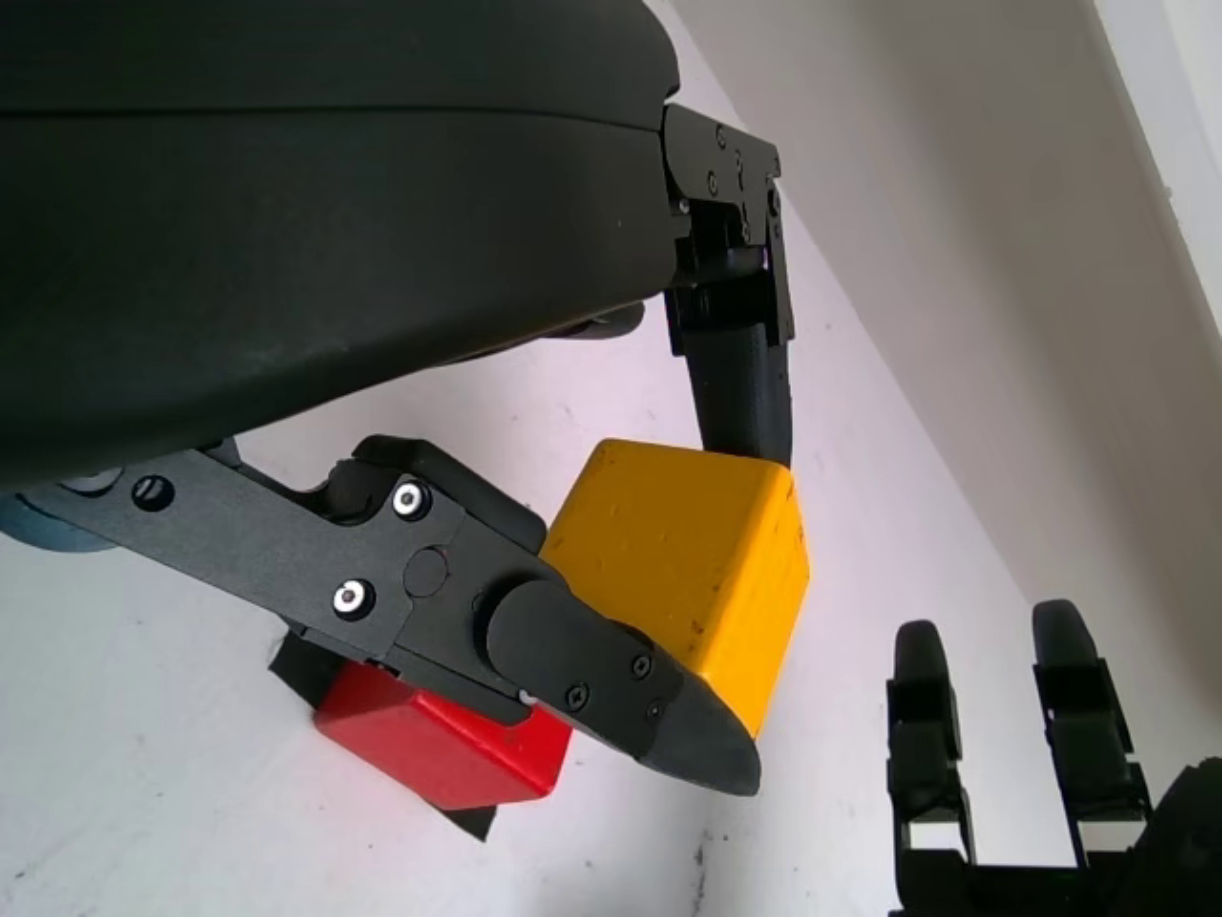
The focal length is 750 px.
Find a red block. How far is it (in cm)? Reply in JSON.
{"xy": [440, 740], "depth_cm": 17.3}
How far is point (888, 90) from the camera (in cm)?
46.7
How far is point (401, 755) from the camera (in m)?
0.186
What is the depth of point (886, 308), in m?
0.561
